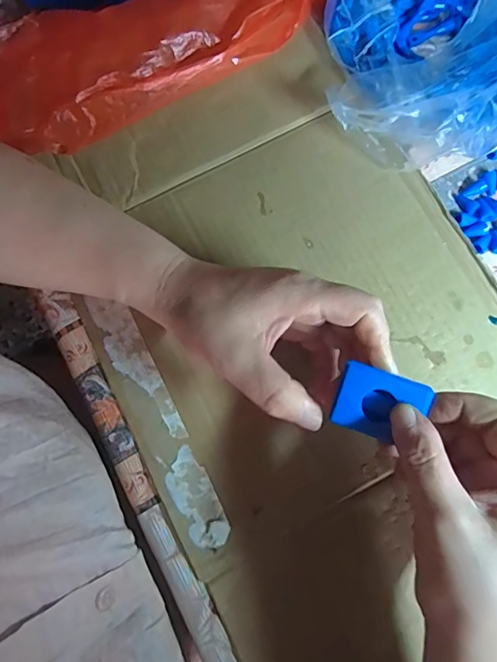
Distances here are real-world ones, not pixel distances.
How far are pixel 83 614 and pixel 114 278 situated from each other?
0.559 feet

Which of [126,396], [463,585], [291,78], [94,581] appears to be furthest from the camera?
[291,78]

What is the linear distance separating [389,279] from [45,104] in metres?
0.259

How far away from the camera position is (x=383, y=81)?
31.7cm

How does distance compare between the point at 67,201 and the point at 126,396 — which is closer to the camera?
the point at 67,201

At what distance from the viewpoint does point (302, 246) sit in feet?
1.047

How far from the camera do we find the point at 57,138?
0.324 metres

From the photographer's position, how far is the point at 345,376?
242 mm

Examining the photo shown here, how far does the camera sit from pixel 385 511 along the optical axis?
292 mm

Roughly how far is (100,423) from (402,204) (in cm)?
24.9

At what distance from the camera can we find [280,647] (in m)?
0.276

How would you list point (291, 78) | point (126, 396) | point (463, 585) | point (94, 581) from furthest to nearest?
point (291, 78) → point (126, 396) → point (94, 581) → point (463, 585)

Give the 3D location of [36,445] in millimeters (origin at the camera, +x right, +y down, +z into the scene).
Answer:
(-109, 58, 252)

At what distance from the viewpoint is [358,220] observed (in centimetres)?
32.1

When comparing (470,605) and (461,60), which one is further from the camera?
(461,60)

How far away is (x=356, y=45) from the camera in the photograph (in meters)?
0.329

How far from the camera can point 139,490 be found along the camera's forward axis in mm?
299

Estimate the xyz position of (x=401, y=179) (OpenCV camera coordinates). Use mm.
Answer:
(108, -107, 326)

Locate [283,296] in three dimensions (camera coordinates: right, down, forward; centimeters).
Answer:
(1.7, -1.8, 23.8)

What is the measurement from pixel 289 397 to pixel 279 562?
115 mm

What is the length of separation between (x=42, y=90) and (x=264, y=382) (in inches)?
9.90

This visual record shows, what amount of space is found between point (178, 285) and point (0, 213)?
10.9 centimetres

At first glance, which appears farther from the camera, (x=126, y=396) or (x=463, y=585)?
(x=126, y=396)
